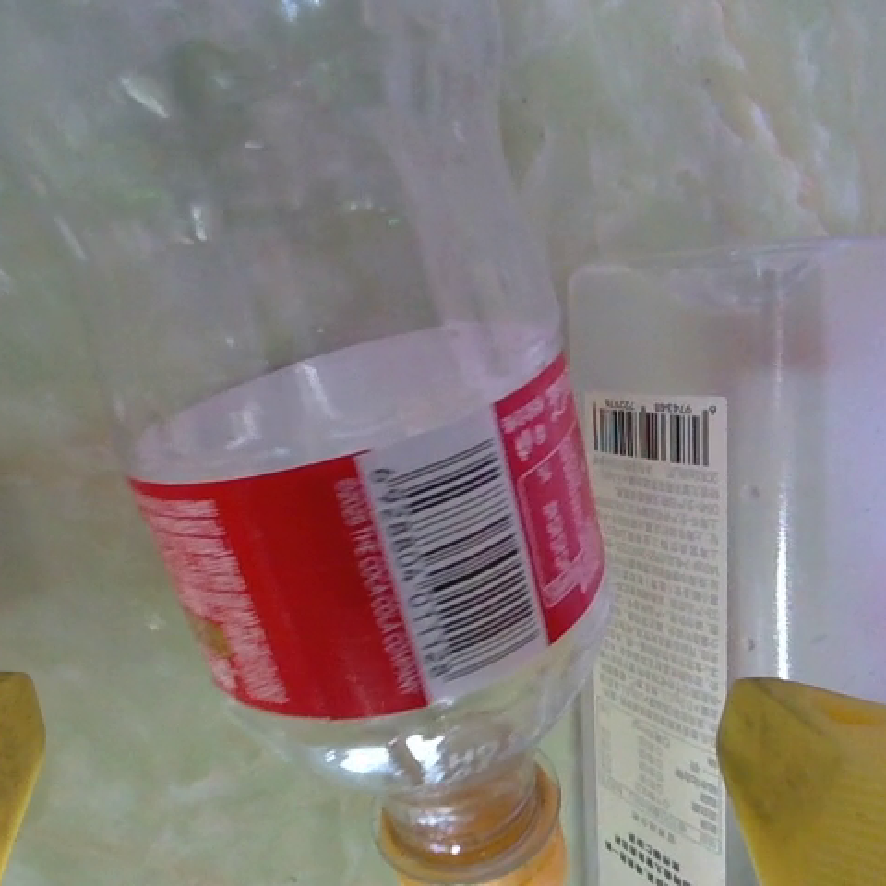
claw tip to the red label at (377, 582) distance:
1 inch.
